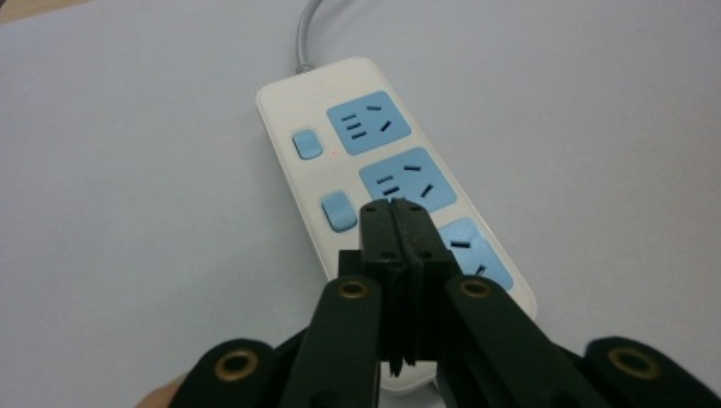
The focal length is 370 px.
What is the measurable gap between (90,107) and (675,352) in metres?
0.351

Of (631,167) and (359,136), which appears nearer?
(359,136)

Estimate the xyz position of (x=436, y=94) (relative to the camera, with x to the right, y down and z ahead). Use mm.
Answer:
(49, -72, 240)

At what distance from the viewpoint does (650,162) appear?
21.0 cm

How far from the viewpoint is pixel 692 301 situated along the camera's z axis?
17.1 cm

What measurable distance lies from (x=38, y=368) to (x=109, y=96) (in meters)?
0.170

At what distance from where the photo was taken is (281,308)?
17.2 cm

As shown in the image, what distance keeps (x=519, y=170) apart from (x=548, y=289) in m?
0.068

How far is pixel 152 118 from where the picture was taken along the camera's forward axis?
0.772 feet

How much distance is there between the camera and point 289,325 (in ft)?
0.553

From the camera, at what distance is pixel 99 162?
0.715ft

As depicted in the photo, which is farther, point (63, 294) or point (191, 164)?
point (191, 164)

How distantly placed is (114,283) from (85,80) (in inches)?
6.36

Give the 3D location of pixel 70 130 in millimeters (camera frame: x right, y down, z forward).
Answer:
(-184, -47, 232)

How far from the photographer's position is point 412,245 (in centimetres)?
8.7

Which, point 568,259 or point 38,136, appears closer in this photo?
point 568,259

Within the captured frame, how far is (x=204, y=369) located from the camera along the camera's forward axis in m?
0.056

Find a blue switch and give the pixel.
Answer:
(339, 209)

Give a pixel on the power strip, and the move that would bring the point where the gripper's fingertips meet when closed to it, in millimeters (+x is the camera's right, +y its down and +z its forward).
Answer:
[383, 179], offset (1, -19, 57)
